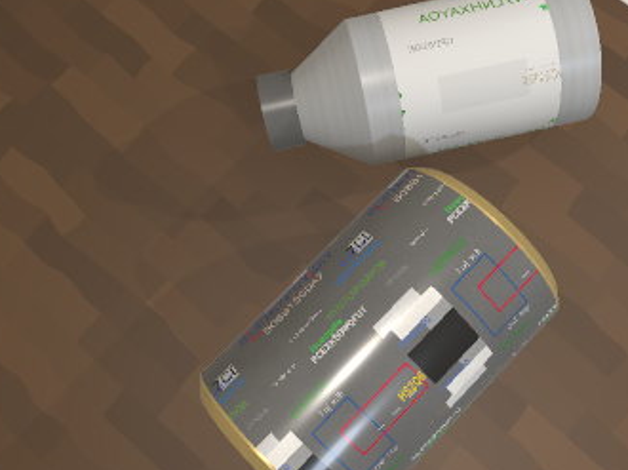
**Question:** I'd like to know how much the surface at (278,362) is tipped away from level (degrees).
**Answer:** around 26°

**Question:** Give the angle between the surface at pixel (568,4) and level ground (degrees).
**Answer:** around 8°

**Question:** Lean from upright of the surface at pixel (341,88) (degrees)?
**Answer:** around 54°

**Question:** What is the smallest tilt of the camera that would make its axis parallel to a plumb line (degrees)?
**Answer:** around 15°

